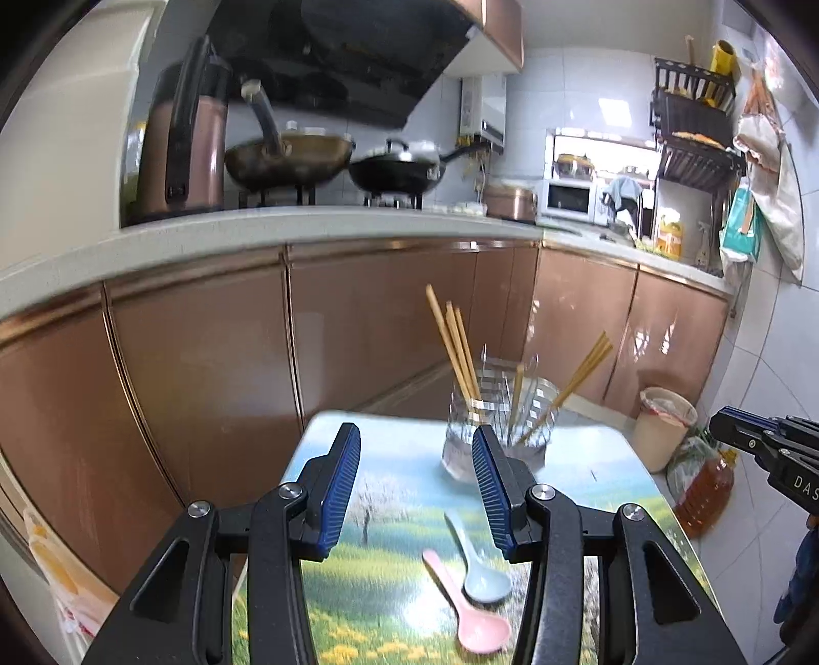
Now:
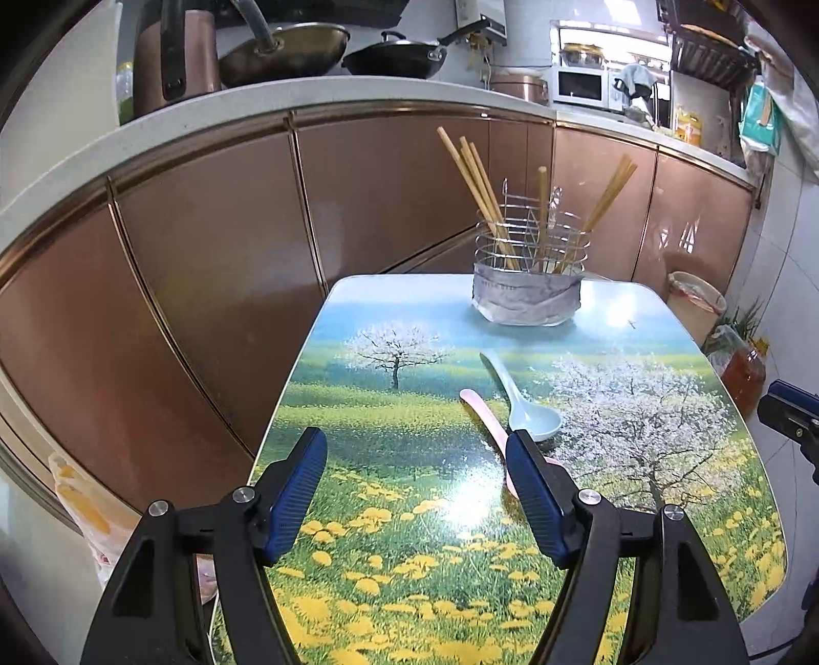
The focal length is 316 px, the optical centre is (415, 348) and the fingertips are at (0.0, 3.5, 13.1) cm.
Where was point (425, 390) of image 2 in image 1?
[392, 548]
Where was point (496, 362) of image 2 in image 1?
[458, 524]
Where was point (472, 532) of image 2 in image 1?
out of view
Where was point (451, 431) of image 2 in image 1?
[413, 587]
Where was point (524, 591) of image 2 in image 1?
out of view
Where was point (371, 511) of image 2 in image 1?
[341, 647]
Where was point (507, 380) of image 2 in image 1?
[465, 542]
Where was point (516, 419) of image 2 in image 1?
[471, 581]
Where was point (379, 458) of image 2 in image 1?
[348, 604]
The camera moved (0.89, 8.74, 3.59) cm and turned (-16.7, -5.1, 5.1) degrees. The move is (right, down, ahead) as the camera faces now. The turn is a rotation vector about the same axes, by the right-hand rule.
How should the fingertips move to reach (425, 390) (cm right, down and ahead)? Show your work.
Same point in image 1: (392, 548)
Lens distortion: too large to triangulate
Estimated depth: about 33.2 cm
Right of the camera = (x - centre x) * depth / focal length = (425 - 415) * 33.2 / 316 = 1.1 cm
Down from the camera = (y - centre y) * depth / focal length = (390 - 348) * 33.2 / 316 = 4.4 cm
Offset = (right, down, depth) - fingertips = (1.1, 4.4, 33.2) - (0.0, 3.5, 13.1) = (1.1, 0.9, 20.1) cm
Would closing now pinch that exact spot? no
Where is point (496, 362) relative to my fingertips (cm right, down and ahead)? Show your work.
Same point in image 1: (458, 524)
Lens distortion: too large to triangulate
Estimated depth: about 34.0 cm
Right of the camera: about 8.9 cm
Down from the camera: about 1.6 cm
Offset = (right, down, depth) - fingertips = (8.9, 1.6, 34.0) - (0.0, 3.5, 13.1) = (8.9, -1.9, 20.9) cm
Would closing now pinch that exact spot? no
